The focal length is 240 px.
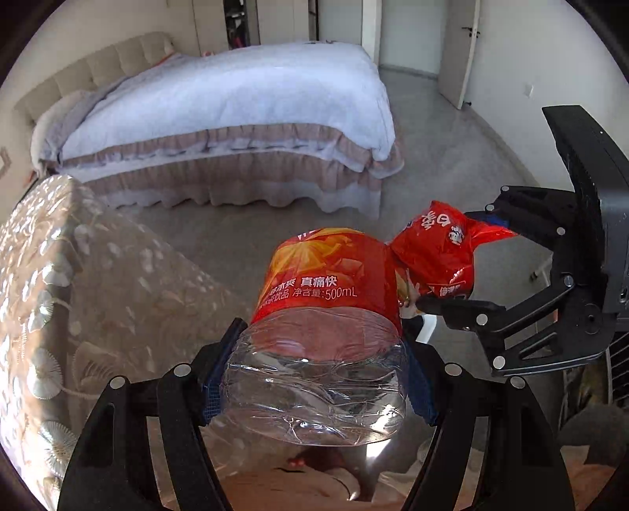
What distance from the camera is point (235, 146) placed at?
0.60 m

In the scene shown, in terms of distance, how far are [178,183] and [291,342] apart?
0.93 metres

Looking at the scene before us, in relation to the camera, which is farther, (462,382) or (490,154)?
(490,154)

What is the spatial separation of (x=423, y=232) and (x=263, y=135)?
0.57 m

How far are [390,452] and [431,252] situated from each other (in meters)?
0.54

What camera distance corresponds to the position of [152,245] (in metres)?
0.21

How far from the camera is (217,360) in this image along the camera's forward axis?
81 mm

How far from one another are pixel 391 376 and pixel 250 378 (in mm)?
52

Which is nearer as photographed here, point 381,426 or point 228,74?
point 381,426

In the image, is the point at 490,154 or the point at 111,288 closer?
the point at 111,288

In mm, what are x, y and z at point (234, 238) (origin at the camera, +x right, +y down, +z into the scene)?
(-275, -85, 781)

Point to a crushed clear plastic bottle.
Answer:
(315, 393)

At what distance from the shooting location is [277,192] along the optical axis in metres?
0.77

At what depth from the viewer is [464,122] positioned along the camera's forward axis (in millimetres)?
1480

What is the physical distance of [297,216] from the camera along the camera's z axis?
0.83 meters

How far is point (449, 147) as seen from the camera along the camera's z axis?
1.16 m

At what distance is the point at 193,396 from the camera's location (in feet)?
0.21

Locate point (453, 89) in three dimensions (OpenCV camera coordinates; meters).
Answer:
(1.366, -1.728, 1.652)
